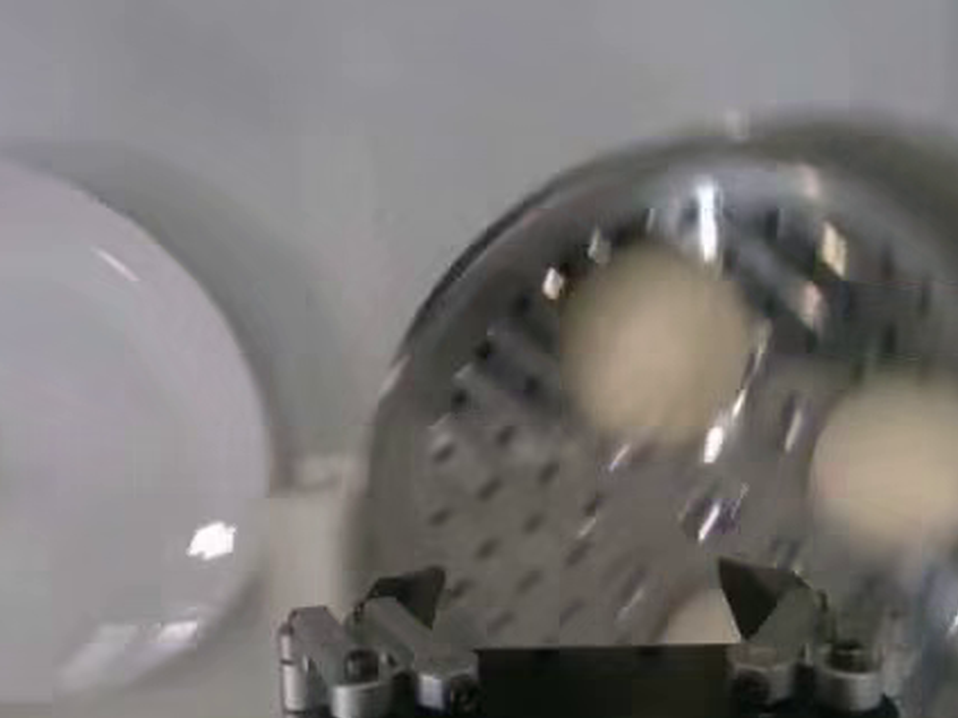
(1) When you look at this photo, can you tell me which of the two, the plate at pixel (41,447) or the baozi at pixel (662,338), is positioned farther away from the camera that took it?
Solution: Checking the plate at pixel (41,447) against the baozi at pixel (662,338), the farther from the camera turns out to be the plate.
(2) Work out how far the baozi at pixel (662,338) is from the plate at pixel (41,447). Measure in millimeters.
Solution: The estimated distance from the plate at pixel (41,447) to the baozi at pixel (662,338) is 377 millimeters.
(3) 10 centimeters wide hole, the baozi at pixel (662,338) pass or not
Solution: yes
